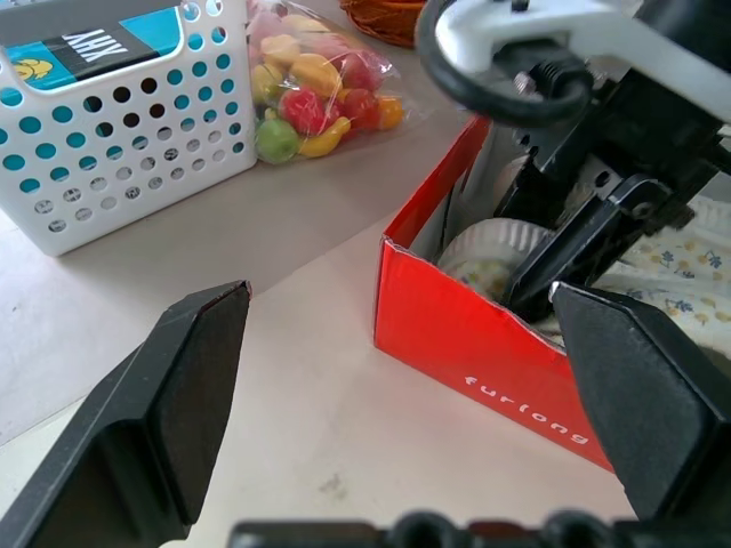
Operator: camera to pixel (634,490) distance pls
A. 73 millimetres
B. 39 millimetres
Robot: A
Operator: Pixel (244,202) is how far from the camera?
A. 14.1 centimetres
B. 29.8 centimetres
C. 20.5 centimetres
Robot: B
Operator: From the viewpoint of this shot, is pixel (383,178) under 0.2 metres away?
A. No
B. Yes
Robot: A
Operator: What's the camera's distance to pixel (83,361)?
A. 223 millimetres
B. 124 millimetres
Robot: A
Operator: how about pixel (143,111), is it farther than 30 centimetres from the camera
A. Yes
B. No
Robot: B
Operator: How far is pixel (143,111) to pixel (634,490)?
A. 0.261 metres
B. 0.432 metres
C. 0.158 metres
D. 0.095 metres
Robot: A
